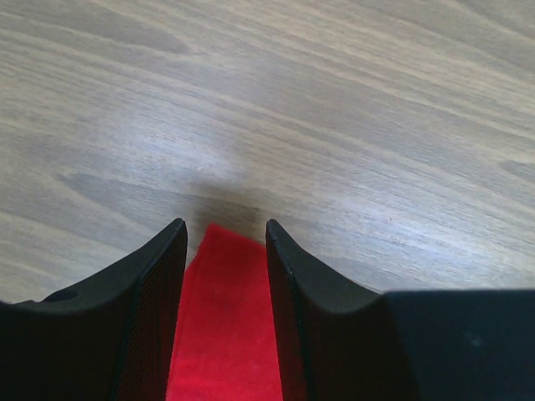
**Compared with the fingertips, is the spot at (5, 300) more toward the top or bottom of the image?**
Bottom.

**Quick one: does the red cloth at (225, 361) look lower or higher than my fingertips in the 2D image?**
Lower.

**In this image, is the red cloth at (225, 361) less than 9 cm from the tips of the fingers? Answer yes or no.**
Yes.

